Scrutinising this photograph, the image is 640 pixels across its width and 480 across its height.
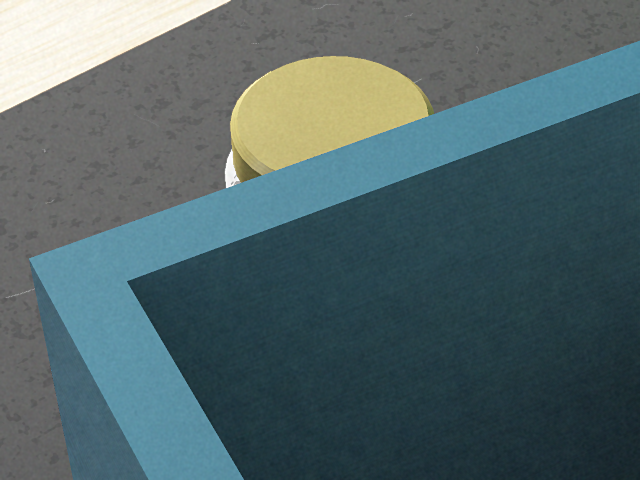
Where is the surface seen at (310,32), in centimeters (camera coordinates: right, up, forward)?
(-0.4, 8.5, 70.8)

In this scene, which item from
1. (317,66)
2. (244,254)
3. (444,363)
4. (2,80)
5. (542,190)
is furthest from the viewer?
(2,80)

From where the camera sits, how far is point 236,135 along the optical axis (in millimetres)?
465

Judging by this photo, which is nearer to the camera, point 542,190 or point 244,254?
point 244,254

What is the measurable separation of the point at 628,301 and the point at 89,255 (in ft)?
0.445

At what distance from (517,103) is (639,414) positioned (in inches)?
4.59

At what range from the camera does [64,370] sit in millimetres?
319

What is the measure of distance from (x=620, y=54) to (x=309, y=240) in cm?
7.8

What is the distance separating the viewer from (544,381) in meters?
0.394

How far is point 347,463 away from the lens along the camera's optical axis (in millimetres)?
378

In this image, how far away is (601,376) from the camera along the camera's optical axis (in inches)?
15.90

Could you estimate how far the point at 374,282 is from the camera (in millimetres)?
341

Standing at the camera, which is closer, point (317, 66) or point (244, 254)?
point (244, 254)

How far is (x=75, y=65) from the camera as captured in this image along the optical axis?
2.013 m

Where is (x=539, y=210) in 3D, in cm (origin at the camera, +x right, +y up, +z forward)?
(4.5, 0.6, 35.1)

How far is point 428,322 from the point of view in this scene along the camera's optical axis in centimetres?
35.8

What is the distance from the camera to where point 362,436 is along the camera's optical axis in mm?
374

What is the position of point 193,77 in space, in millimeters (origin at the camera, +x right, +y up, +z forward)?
(-51, 65, 689)

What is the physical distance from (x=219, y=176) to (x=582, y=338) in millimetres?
280

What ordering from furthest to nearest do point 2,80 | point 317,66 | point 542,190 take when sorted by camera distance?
point 2,80
point 317,66
point 542,190

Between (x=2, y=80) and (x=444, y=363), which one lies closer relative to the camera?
(x=444, y=363)

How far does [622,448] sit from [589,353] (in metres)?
0.047

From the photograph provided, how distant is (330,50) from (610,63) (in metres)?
0.358
